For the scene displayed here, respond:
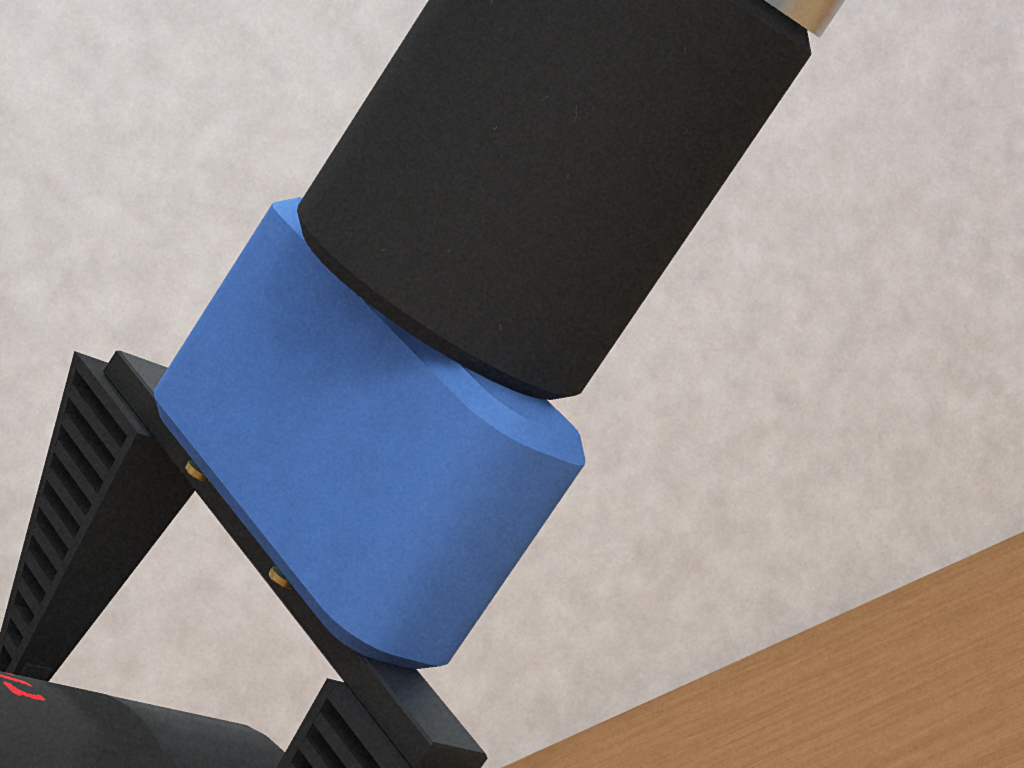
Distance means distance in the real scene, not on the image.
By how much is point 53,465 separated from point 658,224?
0.144m

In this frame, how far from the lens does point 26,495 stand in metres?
3.368

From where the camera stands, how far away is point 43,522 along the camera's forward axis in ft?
1.464

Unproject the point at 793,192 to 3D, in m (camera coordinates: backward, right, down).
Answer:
(-3.901, 0.493, -0.336)

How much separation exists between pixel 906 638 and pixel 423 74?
3.487 m

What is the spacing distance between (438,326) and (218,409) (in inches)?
2.30

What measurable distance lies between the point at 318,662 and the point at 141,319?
2.041ft

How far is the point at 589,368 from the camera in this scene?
38.5cm

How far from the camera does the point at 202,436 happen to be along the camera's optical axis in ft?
1.330

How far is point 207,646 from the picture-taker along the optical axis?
137.63 inches

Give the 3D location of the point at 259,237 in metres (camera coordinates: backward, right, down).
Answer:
(-0.410, -0.047, -0.027)

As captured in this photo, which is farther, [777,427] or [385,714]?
[777,427]

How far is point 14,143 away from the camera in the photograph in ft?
10.951

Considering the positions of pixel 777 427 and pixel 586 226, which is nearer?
pixel 586 226

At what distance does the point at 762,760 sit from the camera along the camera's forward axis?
11.184 feet

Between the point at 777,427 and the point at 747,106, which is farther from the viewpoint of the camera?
the point at 777,427

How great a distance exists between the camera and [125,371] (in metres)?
0.439

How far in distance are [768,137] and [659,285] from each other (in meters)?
0.334

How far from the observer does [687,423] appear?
3833 mm

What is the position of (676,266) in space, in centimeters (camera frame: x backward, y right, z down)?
(-381.1, 28.2, -20.1)

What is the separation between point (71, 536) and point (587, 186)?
0.138 metres
